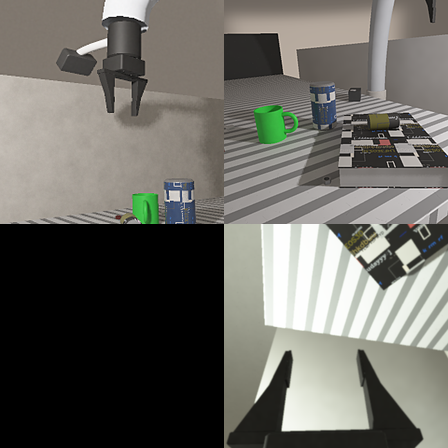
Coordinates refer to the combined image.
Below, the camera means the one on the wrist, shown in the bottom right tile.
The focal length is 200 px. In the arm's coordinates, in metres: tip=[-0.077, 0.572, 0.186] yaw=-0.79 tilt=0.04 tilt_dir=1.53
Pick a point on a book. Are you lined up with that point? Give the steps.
Book: at (415, 229)
Spot straight below the gripper: (327, 243)
Gap right in the picture ≈ 0.121 m
Gap up in the picture ≈ 0.031 m
Picture right, in the arm's axes = (cos(yaw), sin(yaw)) = (cos(-0.79), sin(-0.79)) = (0.704, -0.710)
Picture up, in the arm's axes = (-sin(yaw), cos(yaw)) = (0.710, 0.704)
Move = gap right × picture right + gap up × picture up = 0.121 × (0.704, -0.710) + 0.031 × (0.710, 0.704) = (0.107, -0.064) m
Goal = tip + move = (-0.077, 0.572) + (0.107, -0.064) = (0.030, 0.508) m
Length of the move = √(0.107² + (-0.064)²) = 0.125 m
Lined up (within 0.02 m)? 0.125 ≥ 0.02, so no
